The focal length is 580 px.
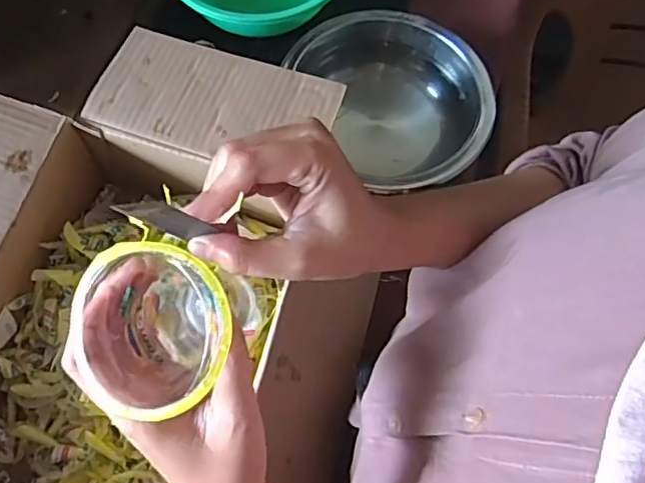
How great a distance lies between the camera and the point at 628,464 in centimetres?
20.1

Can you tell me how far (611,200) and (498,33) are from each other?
0.554 metres

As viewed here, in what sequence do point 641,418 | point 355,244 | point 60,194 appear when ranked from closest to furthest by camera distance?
1. point 641,418
2. point 355,244
3. point 60,194

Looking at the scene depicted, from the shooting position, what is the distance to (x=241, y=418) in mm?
259

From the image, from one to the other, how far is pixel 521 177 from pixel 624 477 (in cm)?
21.7

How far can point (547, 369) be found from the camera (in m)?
0.261

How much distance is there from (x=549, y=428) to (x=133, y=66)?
47.8 centimetres

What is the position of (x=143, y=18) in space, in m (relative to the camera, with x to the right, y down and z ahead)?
(-0.247, -0.309, 0.768)

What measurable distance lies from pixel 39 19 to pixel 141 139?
31.5 cm

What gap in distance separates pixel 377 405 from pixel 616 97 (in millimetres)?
1073

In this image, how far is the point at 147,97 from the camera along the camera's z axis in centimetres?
54.0

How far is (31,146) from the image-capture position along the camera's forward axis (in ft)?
1.638

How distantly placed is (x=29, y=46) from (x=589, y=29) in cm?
100.4

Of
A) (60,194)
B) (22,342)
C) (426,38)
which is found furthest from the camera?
(426,38)

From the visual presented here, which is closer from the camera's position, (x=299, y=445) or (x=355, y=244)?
(x=355, y=244)

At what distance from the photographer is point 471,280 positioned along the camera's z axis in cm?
32.8

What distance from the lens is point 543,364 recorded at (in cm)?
26.3

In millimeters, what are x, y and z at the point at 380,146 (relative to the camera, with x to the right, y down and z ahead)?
(66, -113, 687)

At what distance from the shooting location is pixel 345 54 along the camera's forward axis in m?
0.684

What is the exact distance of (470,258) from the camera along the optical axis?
1.106 feet

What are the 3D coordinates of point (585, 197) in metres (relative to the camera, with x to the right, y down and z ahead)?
(0.123, -0.022, 0.287)

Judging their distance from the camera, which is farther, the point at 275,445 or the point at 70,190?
the point at 70,190

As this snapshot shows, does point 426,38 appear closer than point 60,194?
No
